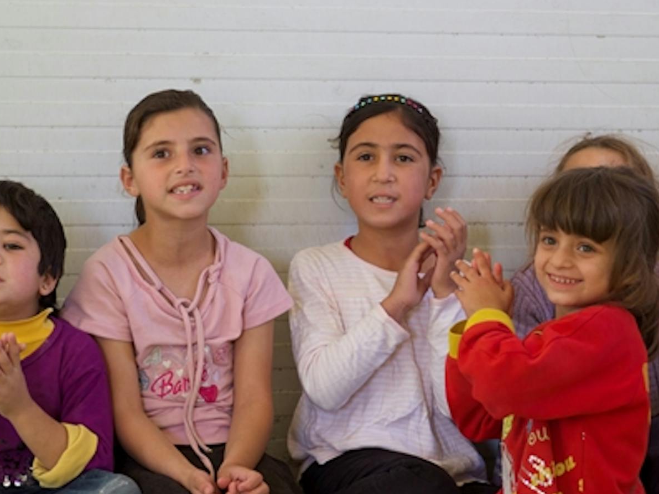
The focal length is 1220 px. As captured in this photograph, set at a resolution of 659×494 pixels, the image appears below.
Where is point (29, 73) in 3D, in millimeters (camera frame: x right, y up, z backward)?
(-573, 331, -2386)

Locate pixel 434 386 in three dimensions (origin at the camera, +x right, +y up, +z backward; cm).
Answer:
(19, -25, -217)

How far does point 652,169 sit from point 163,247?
99 centimetres

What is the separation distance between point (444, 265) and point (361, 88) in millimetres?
494

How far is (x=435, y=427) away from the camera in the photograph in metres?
2.20

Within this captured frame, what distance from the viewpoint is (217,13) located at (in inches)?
94.6

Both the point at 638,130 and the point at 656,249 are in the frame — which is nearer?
the point at 656,249

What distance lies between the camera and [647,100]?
2.49 metres

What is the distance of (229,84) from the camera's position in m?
2.41

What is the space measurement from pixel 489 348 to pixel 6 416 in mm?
736

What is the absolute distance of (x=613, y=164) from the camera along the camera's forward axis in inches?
86.8

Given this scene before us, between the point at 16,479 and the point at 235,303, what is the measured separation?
0.48m

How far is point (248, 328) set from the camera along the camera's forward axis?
7.12ft

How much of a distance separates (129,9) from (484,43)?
70 centimetres

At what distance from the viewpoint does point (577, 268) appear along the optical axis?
177 centimetres

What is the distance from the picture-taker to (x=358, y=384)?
2.12 meters

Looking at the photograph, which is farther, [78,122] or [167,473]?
[78,122]

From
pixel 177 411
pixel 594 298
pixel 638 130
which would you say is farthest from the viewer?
pixel 638 130

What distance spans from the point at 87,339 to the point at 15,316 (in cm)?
12

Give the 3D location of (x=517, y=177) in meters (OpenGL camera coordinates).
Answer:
(0.38, 0.14, -2.47)

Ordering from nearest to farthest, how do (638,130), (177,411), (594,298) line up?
(594,298) < (177,411) < (638,130)

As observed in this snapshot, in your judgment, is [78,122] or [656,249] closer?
[656,249]

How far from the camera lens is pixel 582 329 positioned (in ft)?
5.61
